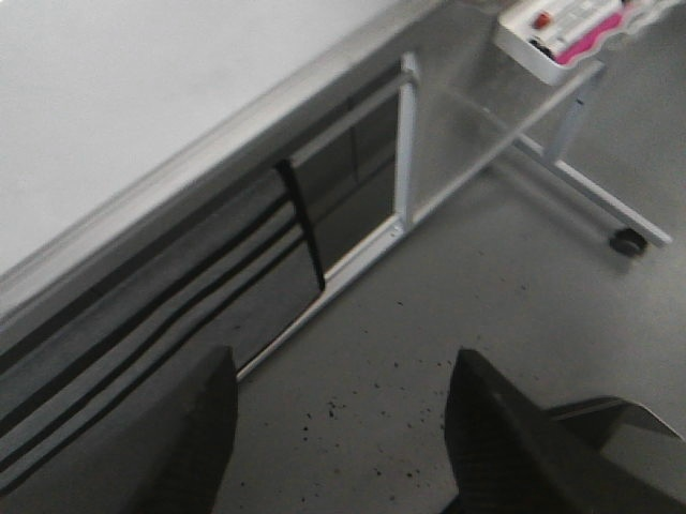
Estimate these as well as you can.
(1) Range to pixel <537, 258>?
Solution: It's 110.7 cm away.
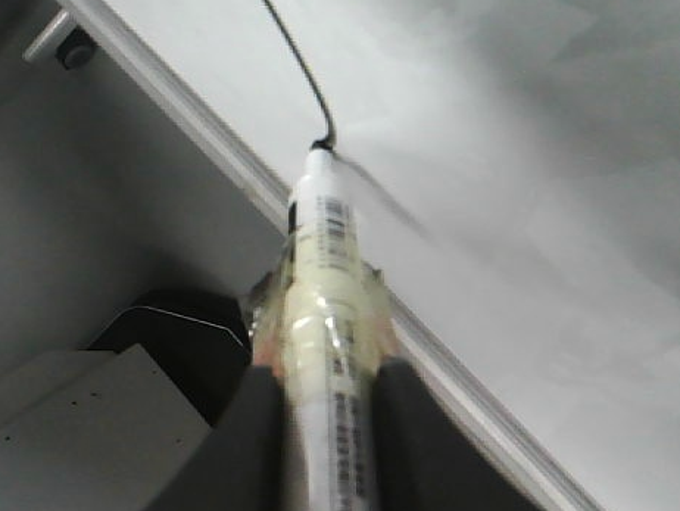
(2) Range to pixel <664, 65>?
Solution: It's 9.1 cm away.
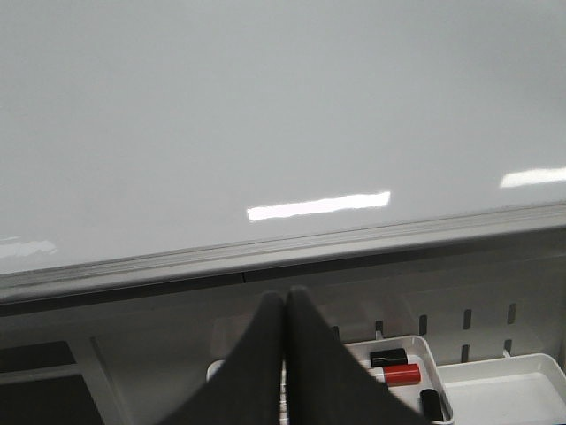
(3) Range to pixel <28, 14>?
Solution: It's 32.3 cm away.
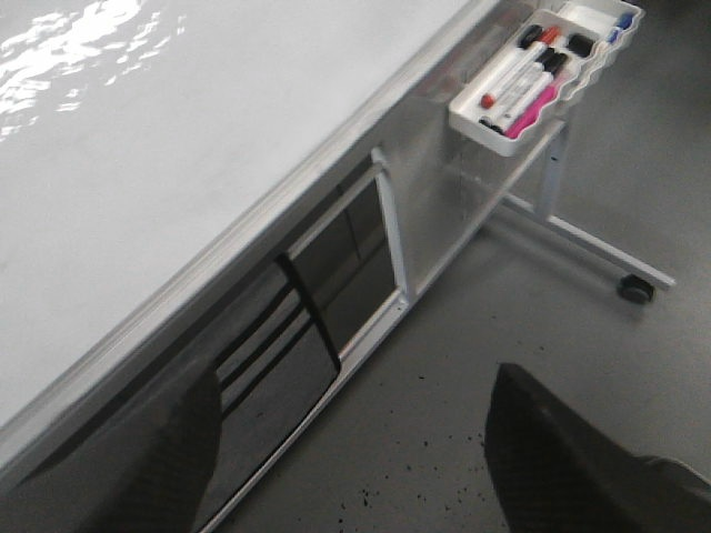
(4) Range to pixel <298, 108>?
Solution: It's 37.5 cm away.
